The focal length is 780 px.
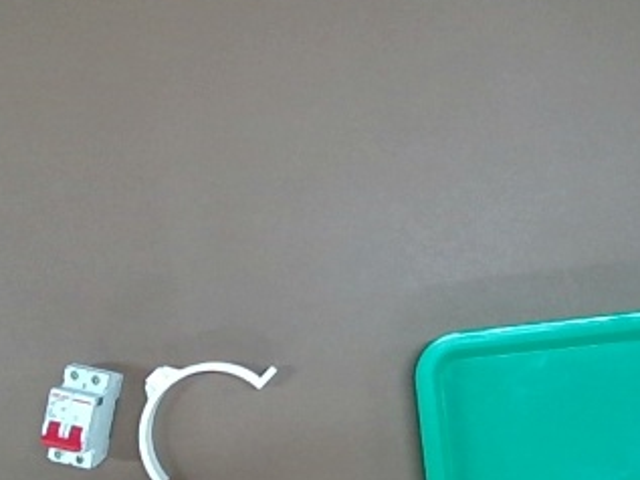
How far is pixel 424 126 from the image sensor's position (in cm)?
66.3

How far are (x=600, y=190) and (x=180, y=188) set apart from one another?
0.349m

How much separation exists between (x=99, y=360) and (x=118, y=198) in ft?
0.451

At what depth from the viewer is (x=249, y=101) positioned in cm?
67.3

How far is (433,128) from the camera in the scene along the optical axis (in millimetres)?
663

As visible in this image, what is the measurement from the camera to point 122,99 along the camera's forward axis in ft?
2.226

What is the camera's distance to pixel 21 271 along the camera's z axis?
2.191 feet

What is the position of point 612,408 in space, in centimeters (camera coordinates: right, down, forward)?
(24.2, 13.9, 63.0)

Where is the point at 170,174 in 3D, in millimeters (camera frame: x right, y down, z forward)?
(-126, -54, 670)

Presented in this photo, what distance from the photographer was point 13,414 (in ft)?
2.151

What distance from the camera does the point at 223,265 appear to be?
66.0 centimetres

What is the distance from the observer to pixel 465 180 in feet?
2.154

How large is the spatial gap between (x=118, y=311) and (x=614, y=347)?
415 mm

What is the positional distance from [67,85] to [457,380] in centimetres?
41.2

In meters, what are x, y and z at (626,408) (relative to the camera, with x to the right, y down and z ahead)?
(0.253, 0.139, 0.630)

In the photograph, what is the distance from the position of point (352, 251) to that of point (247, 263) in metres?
0.088

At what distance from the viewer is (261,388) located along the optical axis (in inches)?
25.46

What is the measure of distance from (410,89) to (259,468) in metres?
0.341
